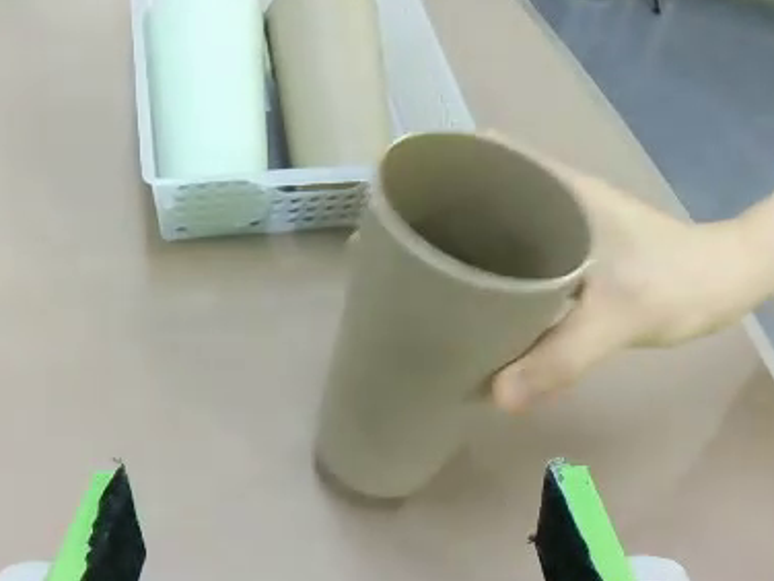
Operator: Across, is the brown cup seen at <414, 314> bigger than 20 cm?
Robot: No
